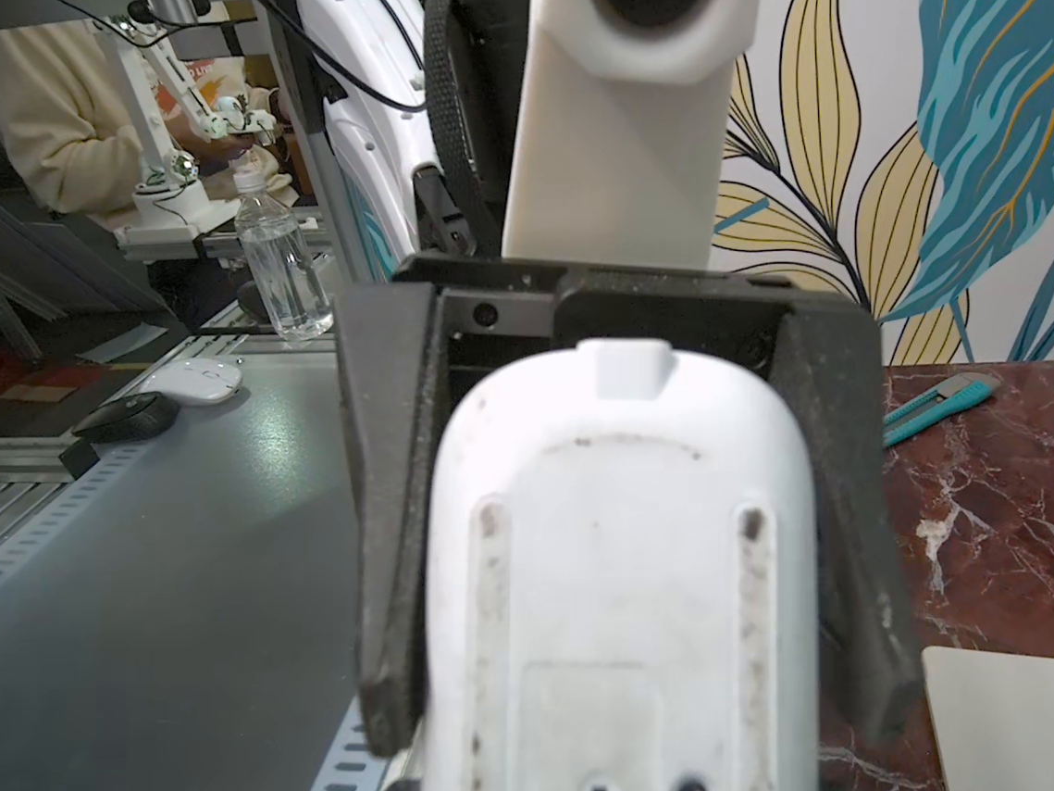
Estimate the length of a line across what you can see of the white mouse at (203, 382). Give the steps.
Real span: about 11.4 cm
Edge pixels: (143, 382), (240, 382)
Apparent span = 240 - 143 = 97 px
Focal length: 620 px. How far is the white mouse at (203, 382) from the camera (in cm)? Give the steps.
Depth = focal length * real span / apparent span = 620 * 11.4 / 97 = 72.9 cm
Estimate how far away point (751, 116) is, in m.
0.568
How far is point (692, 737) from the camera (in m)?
0.074
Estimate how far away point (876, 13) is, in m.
0.514
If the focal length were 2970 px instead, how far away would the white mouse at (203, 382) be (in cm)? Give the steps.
Depth = focal length * real span / apparent span = 2970 * 11.4 / 97 = 349.1 cm
